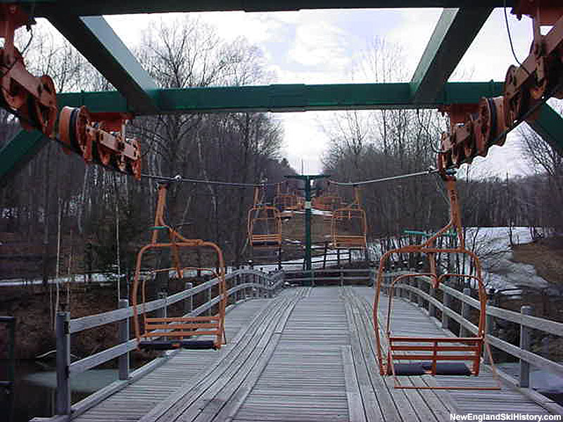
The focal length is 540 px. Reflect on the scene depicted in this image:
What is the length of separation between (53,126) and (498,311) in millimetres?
4930

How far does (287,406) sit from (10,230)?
1238 inches

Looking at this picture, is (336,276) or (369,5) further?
(336,276)

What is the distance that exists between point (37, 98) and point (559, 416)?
14.9 ft

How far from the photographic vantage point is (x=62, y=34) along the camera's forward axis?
4348mm

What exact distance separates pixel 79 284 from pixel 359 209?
16.2m

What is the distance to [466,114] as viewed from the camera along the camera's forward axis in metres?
5.75

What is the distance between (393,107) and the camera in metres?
6.18

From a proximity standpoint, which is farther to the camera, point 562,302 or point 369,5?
point 562,302

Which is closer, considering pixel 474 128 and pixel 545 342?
pixel 474 128

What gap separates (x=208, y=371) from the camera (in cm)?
629

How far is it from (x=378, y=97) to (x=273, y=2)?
8.98ft

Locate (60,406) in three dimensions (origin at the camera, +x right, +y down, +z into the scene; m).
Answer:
(-1.75, 1.55, 4.31)

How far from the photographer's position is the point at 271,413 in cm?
471

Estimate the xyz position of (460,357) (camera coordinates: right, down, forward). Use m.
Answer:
(1.53, 1.25, 4.64)

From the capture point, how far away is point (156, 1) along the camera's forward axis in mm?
3613

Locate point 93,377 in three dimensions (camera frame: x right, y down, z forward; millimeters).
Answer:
(-6116, 5428, 17750)

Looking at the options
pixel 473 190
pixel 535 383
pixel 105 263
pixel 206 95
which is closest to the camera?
pixel 206 95

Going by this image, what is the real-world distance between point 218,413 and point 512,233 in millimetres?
42468

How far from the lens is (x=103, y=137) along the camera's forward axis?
14.5 feet

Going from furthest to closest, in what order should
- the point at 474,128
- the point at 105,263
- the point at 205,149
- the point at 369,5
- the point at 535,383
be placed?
the point at 205,149 → the point at 105,263 → the point at 535,383 → the point at 474,128 → the point at 369,5

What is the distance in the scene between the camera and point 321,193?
89.5ft

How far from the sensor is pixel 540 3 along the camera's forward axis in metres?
3.12
